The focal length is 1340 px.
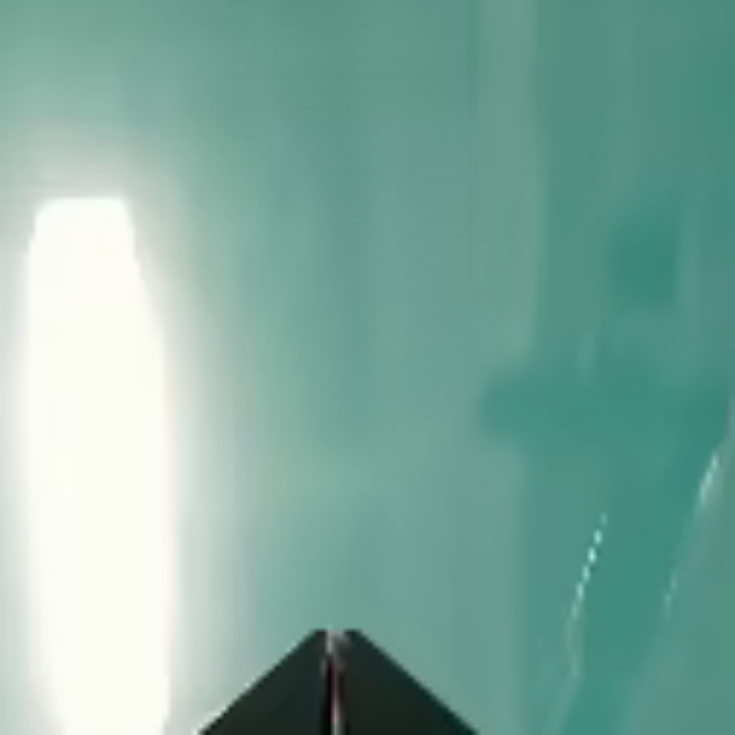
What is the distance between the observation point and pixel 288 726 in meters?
0.133

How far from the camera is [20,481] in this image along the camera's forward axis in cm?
44.6

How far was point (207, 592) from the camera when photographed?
444 mm

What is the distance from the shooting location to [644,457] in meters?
0.428

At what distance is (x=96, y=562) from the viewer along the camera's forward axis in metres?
0.446

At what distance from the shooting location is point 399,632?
17.39 inches
